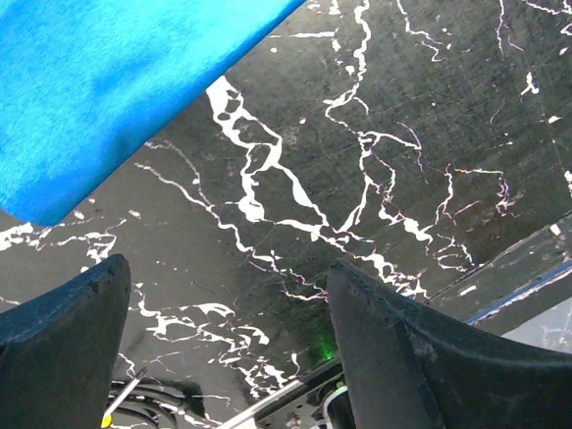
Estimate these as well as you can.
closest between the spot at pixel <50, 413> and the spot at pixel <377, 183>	the spot at pixel <50, 413>
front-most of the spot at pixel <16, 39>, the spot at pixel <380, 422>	the spot at pixel <380, 422>
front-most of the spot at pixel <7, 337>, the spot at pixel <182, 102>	the spot at pixel <7, 337>
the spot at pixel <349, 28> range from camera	7 inches
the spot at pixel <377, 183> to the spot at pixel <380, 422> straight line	7 inches
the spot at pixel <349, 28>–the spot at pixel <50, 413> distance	7 inches
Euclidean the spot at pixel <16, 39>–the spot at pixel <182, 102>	3 inches
